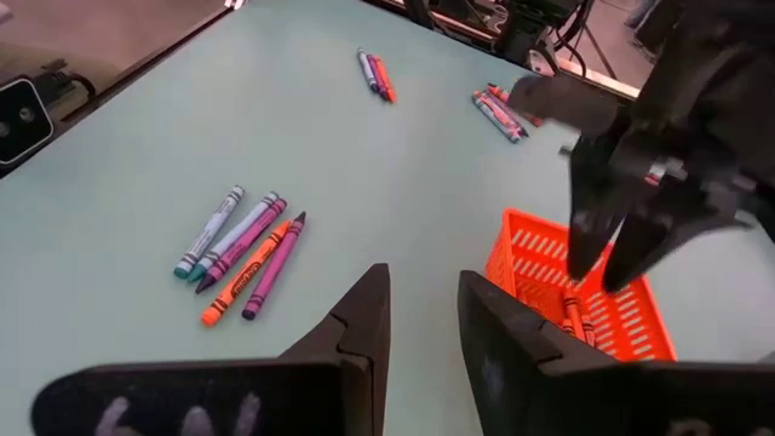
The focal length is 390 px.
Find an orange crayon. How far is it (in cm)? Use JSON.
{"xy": [213, 313], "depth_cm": 22.8}
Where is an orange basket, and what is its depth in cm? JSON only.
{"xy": [526, 264], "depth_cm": 31.0}
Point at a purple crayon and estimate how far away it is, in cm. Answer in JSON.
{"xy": [262, 290], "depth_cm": 24.4}
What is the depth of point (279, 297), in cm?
25.2
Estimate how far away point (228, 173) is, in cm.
30.6
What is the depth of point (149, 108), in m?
0.325
